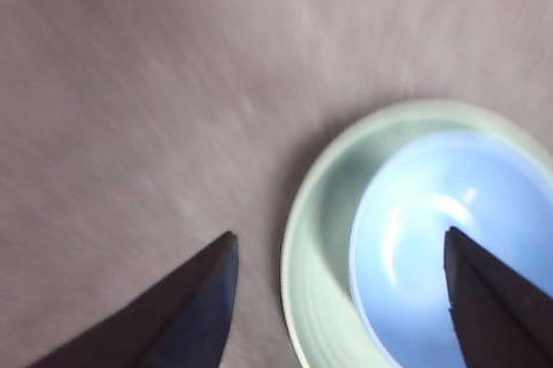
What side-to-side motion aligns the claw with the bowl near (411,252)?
4.3 cm right
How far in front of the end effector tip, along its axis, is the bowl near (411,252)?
around 19.0 cm
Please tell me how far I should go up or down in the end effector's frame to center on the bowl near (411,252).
13.3 cm down
